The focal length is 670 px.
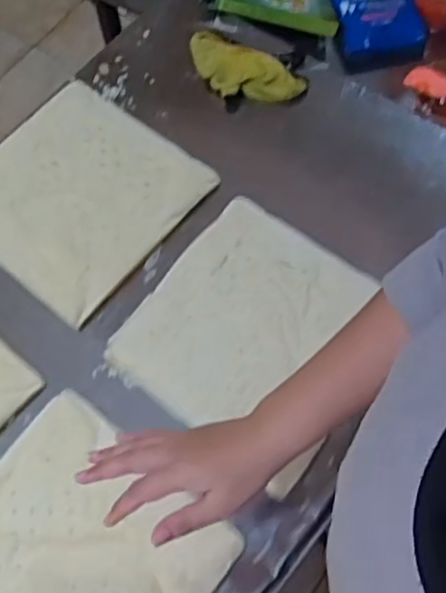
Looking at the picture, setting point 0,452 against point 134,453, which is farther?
point 0,452

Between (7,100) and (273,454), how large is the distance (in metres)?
1.596

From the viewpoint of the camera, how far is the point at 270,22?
94.7 centimetres

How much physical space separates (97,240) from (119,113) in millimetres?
186

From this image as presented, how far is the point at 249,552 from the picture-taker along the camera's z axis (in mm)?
653

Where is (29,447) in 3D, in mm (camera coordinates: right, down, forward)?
(-199, 155, 679)

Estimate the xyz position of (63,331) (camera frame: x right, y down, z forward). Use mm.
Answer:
(-179, 39, 746)

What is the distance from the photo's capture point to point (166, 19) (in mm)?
912

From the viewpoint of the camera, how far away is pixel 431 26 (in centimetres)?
103.2

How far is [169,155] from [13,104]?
3.884ft

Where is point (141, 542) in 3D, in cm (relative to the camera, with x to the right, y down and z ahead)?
(-7.9, 23.7, 64.0)

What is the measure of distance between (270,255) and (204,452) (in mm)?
305

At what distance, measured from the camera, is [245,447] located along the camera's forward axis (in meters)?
0.532

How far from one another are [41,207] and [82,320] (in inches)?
5.99

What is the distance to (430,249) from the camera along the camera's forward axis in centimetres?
49.7

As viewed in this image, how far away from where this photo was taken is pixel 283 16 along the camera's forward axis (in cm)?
94.3

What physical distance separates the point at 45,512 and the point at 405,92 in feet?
2.386

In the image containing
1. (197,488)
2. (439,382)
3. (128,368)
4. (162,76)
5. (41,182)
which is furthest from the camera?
(162,76)

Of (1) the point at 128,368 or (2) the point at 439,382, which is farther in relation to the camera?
(1) the point at 128,368

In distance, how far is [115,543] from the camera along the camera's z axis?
638mm

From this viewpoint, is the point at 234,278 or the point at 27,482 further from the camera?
the point at 234,278

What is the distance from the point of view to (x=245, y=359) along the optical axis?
73.3 centimetres

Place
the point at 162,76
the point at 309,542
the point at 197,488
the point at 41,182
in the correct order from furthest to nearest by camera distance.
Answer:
the point at 162,76
the point at 41,182
the point at 309,542
the point at 197,488
